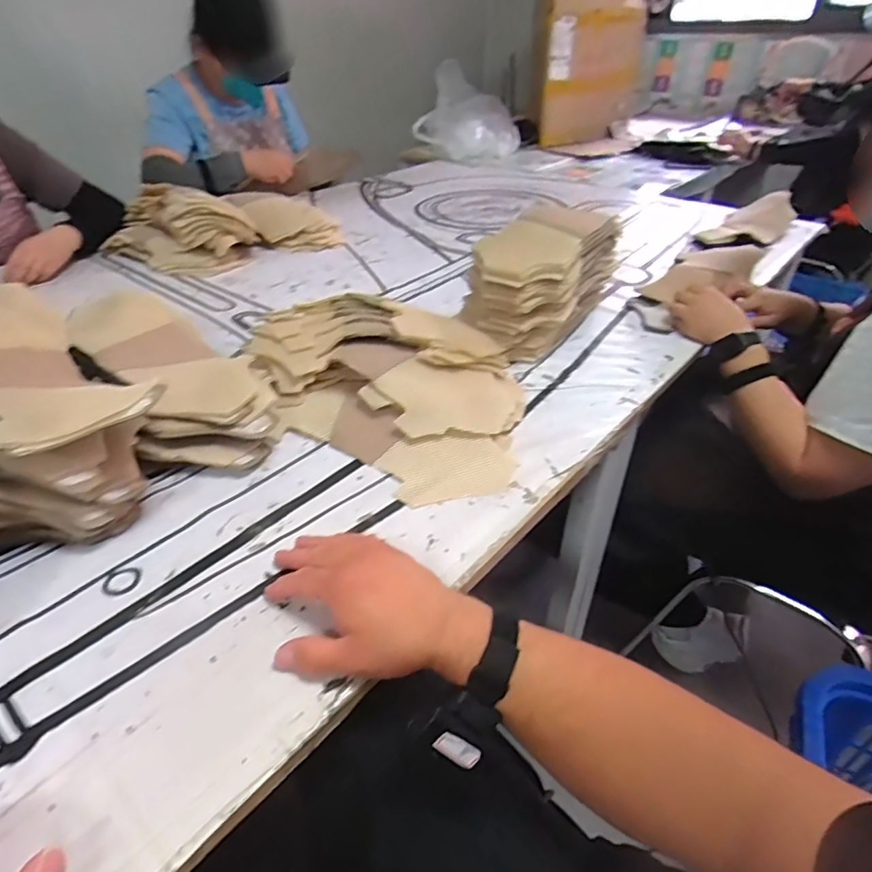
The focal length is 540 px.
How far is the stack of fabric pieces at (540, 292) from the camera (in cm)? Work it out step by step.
Edges: (469, 272), (613, 272)
Physical span: about 21.3 cm
Span in the image = 613 - 469 = 144 px
Distance = focal length * physical span / span in the image = 540 * 21.3 / 144 = 79.9 cm
